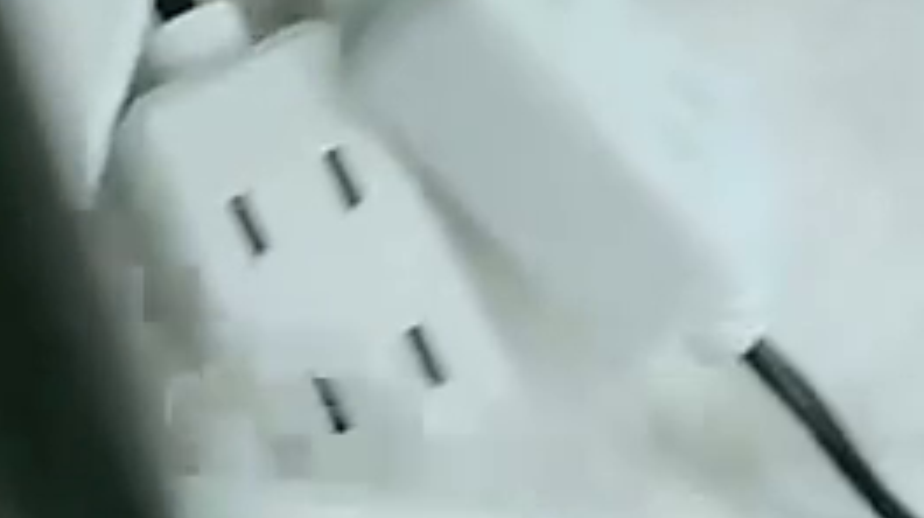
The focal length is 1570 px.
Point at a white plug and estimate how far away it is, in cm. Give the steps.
Pixel: (523, 78)
Endpoints: (498, 242), (685, 58)
Apparent span = sqrt((685 - 498)**2 + (242 - 58)**2) = 262 px
Actual span ~ 3.0 cm
Distance from the camera = focal length * actual span / apparent span = 1570 * 3.0 / 262 = 18.0 cm
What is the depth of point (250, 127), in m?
0.18
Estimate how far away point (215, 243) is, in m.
0.18
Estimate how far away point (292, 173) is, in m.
0.18
